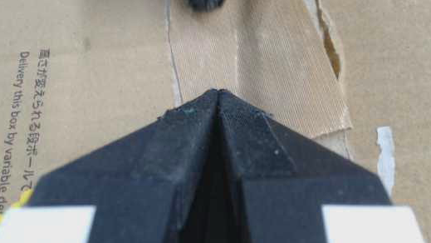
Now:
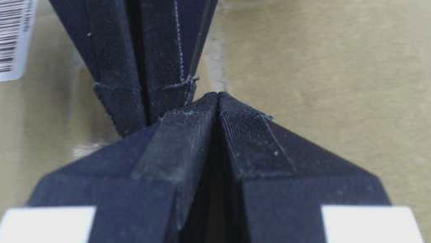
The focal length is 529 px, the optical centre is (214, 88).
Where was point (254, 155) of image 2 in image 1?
on the gripper
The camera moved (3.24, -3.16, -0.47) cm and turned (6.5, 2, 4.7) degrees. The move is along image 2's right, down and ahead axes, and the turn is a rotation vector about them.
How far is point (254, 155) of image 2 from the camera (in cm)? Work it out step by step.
Same point in image 1: it moves with the camera, so can't triangulate
Estimated depth ≈ 9.0 cm
